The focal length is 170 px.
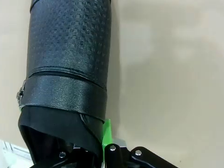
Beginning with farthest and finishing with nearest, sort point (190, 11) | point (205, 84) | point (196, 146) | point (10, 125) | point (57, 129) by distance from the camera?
point (10, 125) → point (196, 146) → point (205, 84) → point (190, 11) → point (57, 129)

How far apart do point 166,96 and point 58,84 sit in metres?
0.12

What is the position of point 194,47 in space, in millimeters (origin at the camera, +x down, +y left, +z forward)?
(-37, -87, 158)

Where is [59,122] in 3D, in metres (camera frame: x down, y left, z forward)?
(0.023, 0.031, 0.096)

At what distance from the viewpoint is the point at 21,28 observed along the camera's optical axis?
0.19 m

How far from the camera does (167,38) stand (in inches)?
6.35

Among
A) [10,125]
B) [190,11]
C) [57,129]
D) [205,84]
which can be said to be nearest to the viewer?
[57,129]

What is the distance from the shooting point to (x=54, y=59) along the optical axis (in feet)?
0.35

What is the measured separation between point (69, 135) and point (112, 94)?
10.3cm

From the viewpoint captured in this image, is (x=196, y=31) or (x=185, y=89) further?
(x=185, y=89)

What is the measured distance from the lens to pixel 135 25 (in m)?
0.16

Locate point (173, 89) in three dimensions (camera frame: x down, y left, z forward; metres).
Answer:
(0.006, -0.069, 0.178)

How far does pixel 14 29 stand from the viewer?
192 mm

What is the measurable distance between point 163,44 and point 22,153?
0.55 metres

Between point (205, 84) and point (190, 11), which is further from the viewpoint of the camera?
point (205, 84)

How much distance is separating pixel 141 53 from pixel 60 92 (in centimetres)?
10.3

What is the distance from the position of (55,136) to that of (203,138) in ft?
0.61

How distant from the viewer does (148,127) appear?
0.20 m

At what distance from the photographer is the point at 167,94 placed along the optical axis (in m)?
0.18

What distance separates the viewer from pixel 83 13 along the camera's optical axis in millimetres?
112

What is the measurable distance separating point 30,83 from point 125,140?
0.489 feet

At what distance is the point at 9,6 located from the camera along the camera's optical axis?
0.595 feet

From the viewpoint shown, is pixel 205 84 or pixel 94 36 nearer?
pixel 94 36
